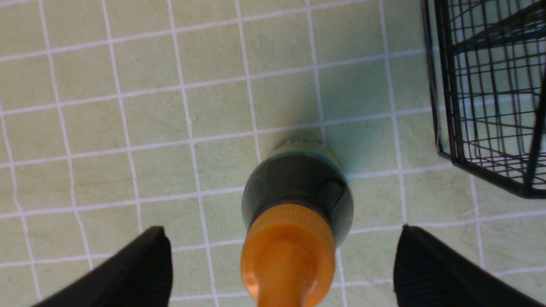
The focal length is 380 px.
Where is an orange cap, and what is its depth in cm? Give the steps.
Location: (288, 248)
Endpoints: (242, 255), (334, 255)
Apparent size = 334 − 242 = 92 px
Real size ≈ 2.8 cm
Depth = focal length × real size / apparent size = 380 × 2.8 / 92 = 11.6 cm
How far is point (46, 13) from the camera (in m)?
0.268
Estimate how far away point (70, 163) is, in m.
0.280
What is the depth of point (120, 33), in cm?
26.4
